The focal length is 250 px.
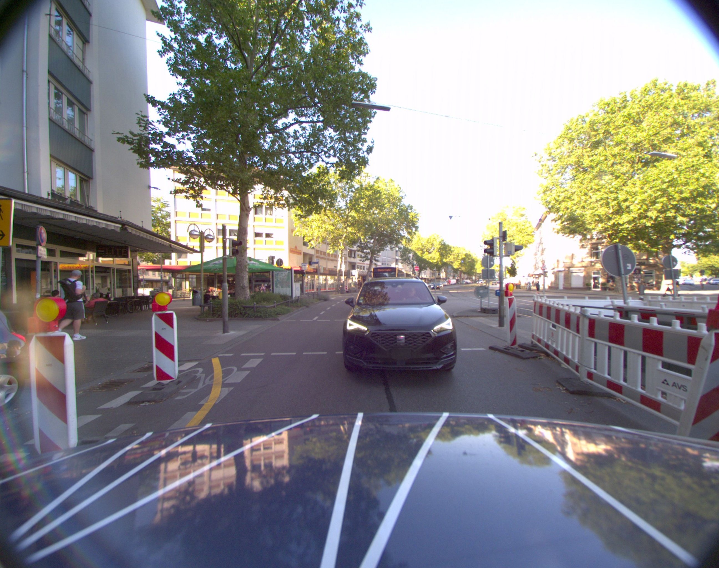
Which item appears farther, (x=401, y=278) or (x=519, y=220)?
(x=519, y=220)

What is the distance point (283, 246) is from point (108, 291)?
18710 mm

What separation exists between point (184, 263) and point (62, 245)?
20412mm

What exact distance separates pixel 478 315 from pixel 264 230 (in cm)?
2791

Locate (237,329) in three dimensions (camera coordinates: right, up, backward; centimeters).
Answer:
(-455, -155, -926)

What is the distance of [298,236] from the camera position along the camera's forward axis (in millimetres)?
35159

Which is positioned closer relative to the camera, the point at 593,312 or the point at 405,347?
the point at 405,347

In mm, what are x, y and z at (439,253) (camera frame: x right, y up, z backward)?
(24228, 10144, -77785)

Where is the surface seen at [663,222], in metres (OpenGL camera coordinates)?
(29.54, 6.29, -24.63)

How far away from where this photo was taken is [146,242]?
1217 centimetres

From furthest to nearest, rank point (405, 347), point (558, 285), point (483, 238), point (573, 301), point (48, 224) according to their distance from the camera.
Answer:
point (483, 238) → point (558, 285) → point (573, 301) → point (48, 224) → point (405, 347)

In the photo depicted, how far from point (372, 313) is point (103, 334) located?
9263 millimetres

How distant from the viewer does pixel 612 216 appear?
2516 cm

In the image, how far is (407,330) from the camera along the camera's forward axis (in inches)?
149

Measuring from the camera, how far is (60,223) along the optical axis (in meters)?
6.95

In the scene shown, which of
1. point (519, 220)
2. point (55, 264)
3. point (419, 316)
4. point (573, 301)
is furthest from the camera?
point (519, 220)

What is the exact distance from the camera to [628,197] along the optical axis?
24.0 metres

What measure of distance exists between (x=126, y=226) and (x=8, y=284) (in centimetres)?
371

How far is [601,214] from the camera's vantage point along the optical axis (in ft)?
77.8

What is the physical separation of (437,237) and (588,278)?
140ft

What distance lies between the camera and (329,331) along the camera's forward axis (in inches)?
339

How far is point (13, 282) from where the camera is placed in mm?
8221
